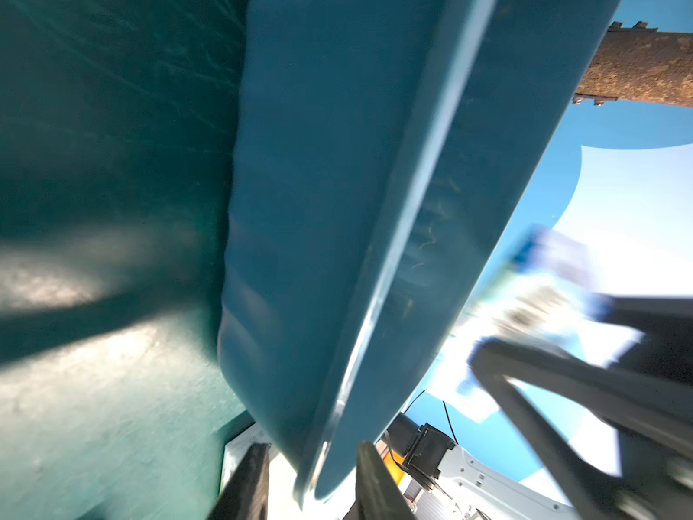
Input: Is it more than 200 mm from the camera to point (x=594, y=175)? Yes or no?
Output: yes
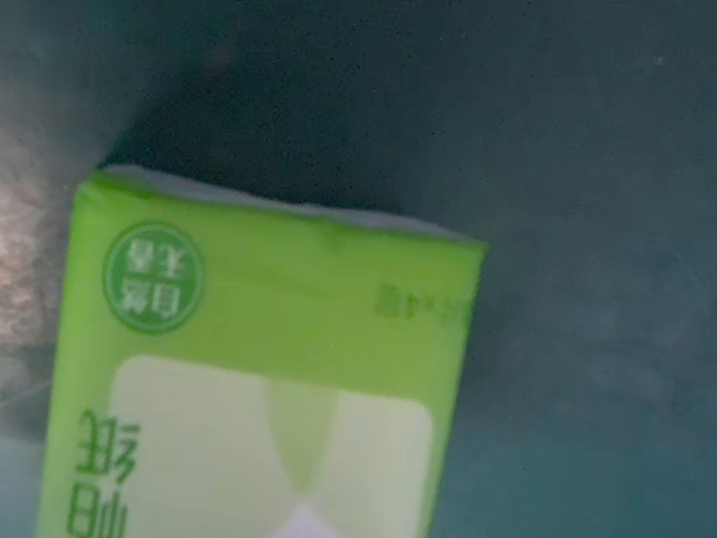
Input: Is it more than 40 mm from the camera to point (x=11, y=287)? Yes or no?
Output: yes
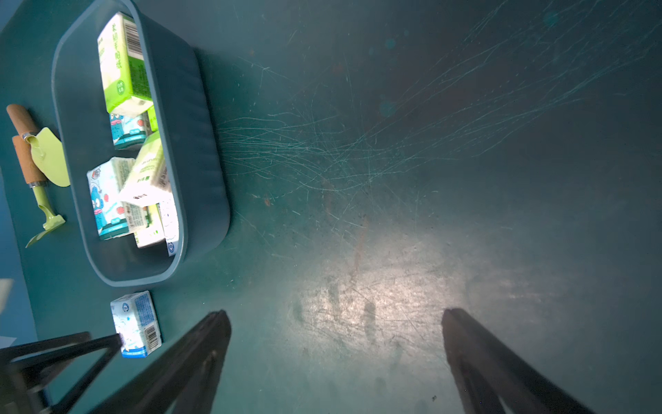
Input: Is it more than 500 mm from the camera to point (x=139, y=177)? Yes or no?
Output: no
